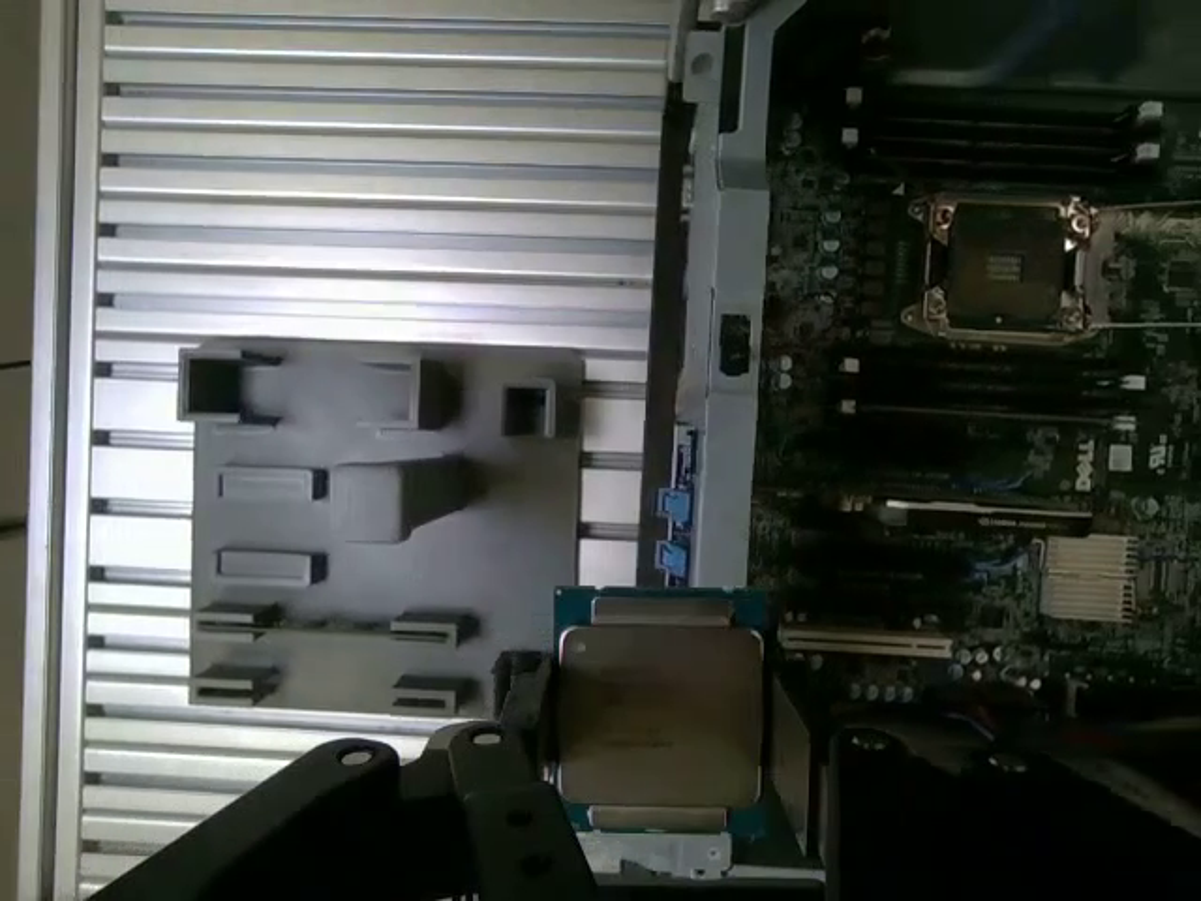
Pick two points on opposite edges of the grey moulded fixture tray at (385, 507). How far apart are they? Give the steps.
Real span ≈ 21.6 cm
Edge pixels: (193, 522), (574, 536)
Apparent span = √((574 - 193)² + (536 - 522)²) = 381 px
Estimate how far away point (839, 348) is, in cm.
38.5
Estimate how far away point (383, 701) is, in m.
0.42
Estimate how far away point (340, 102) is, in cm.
41.6
